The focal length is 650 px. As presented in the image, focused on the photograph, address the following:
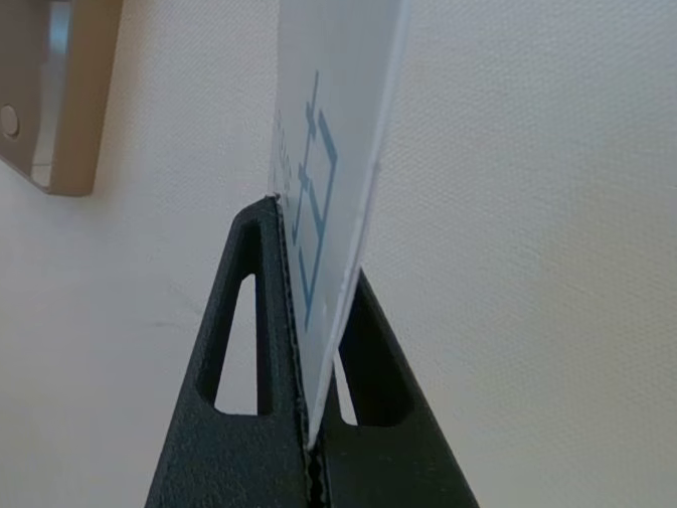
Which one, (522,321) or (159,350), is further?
(159,350)

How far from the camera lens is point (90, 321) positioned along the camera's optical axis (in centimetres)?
26.8

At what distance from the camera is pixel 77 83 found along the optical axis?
8.19 inches

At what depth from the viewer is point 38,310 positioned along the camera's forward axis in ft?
0.957

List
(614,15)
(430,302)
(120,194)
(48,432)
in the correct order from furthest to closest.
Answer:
1. (48,432)
2. (120,194)
3. (430,302)
4. (614,15)

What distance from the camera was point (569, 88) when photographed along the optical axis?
0.142 m

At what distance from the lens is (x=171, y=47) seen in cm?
19.6

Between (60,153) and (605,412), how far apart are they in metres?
0.186

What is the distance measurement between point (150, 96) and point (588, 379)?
152 millimetres

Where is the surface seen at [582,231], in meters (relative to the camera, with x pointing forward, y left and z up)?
(0.149, -0.051, 0.005)

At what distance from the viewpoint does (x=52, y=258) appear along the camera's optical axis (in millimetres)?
272

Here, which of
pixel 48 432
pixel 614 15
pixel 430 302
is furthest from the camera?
pixel 48 432

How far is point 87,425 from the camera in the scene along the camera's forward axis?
0.294 meters

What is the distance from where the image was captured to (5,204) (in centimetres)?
28.6

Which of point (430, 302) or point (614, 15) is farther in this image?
point (430, 302)

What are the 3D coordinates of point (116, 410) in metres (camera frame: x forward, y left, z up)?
(0.275, 0.100, -0.071)

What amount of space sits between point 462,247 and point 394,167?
0.026m

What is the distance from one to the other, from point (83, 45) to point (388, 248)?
0.121 meters

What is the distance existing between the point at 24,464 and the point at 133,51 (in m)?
0.265

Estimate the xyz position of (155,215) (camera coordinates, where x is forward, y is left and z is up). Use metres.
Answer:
(0.224, 0.066, 0.014)

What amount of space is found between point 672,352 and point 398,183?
70 mm

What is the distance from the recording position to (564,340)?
15.8 cm

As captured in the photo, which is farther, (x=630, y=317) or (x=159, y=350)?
(x=159, y=350)
